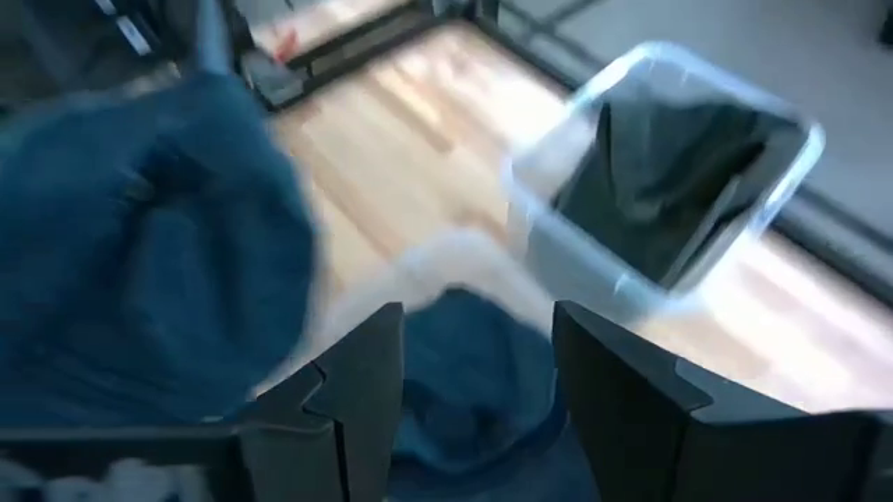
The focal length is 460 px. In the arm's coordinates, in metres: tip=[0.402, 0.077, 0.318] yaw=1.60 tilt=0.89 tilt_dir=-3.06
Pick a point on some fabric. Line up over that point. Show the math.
Fabric: pixel (463, 453)
Where the gripper would land: (481, 461)
Gap right in the image ≈ -0.014 m
Gap up in the image ≈ 0.006 m
Image right, in the arm's axes = (cos(yaw), sin(yaw)) = (cos(1.60), sin(1.60)) = (-0.029, 1.000)
Image up, in the arm's axes = (-sin(yaw), cos(yaw)) = (-1.000, -0.029)
Move = gap right × image right + gap up × image up = -0.014 × (-0.029, 1.000) + 0.006 × (-1.000, -0.029) = (-0.006, -0.014) m
New position = tip + move = (0.402, 0.077) + (-0.006, -0.014) = (0.396, 0.063) m
Distance to move = √((-0.006)² + (-0.014)²) = 0.015 m
Lined up to begin with (within 0.02 m)? 0.015 < 0.02, so yes
